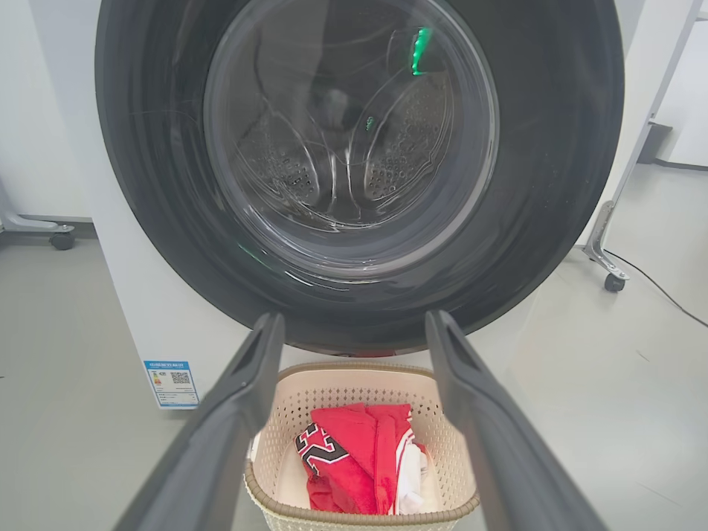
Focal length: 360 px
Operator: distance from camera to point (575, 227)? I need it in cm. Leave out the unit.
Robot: 34.4
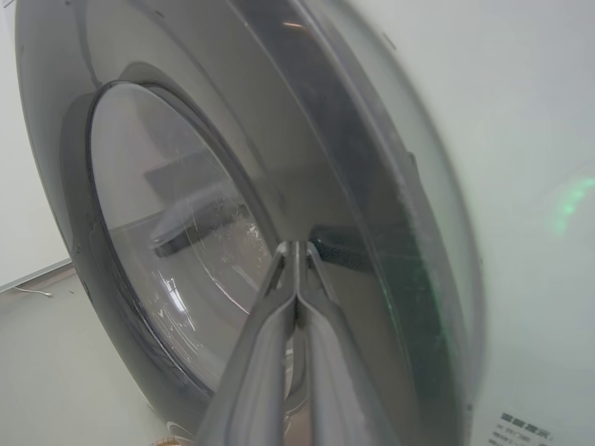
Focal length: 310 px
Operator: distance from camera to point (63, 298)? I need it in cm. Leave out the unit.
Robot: 94.2
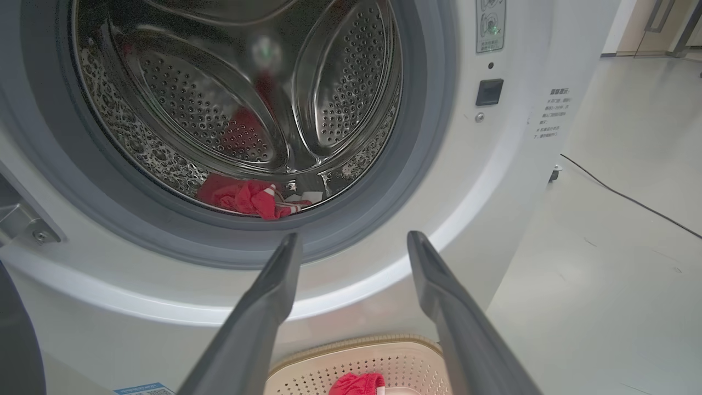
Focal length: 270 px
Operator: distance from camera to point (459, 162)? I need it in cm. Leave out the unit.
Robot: 24.0
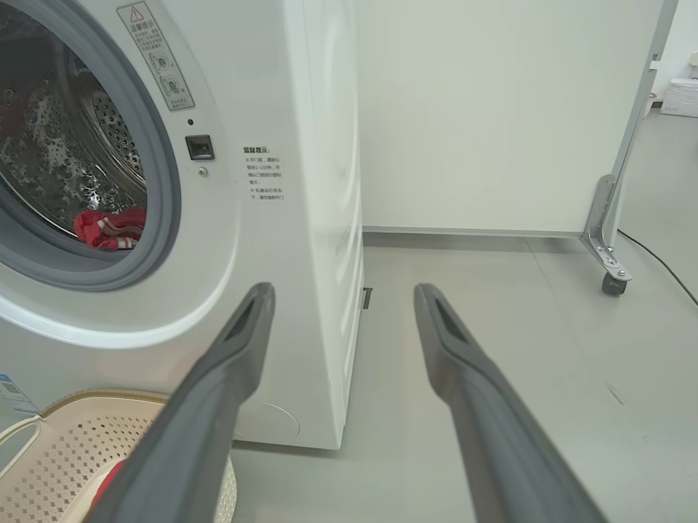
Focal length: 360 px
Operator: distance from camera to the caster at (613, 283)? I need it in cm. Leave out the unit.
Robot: 79.6
